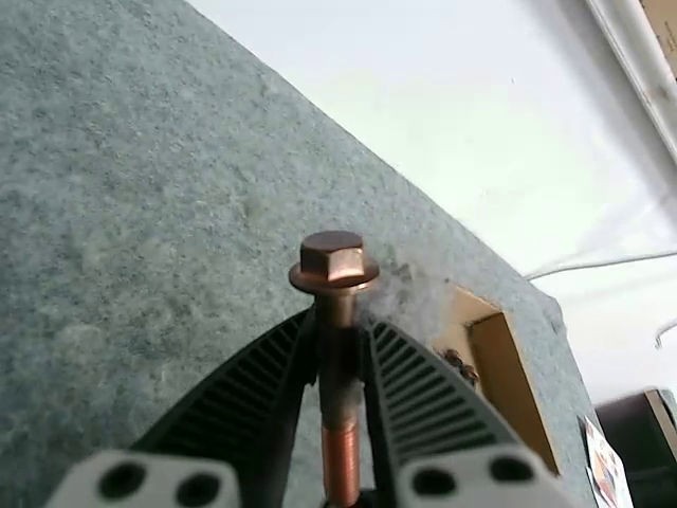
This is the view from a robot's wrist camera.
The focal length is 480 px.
how far apart point (498, 404) and the copper bolt at pixel (336, 307)

roughly 36.2 centimetres

how far apart point (123, 224) and point (80, 223)

roughly 2.2 centimetres

how far apart point (105, 28) and point (642, 200)

roughly 63.8 centimetres

